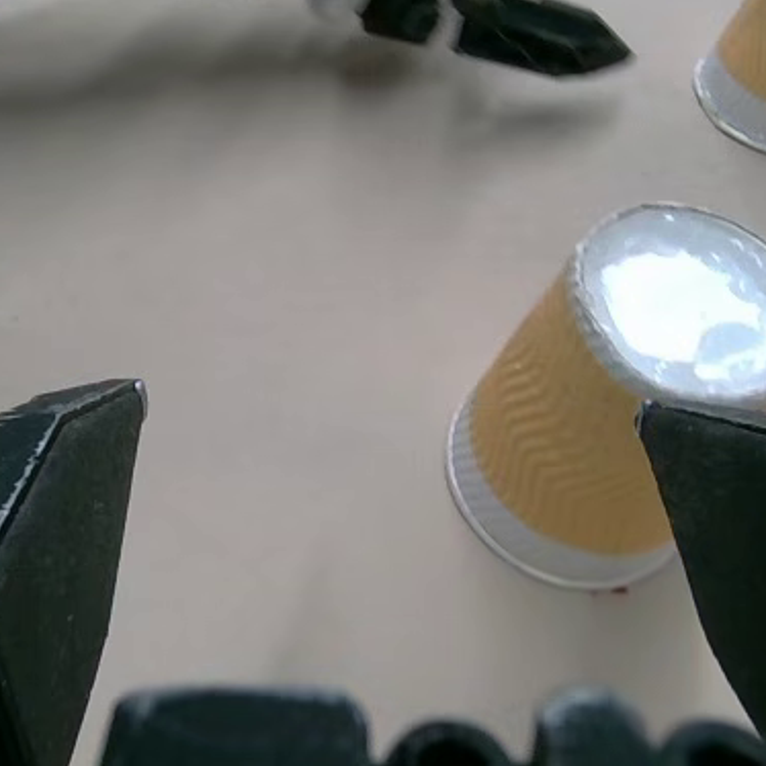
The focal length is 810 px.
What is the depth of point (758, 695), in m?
0.079
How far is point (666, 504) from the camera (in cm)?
9.9
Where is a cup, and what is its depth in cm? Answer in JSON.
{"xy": [670, 306], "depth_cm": 17.4}
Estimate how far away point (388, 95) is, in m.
0.332
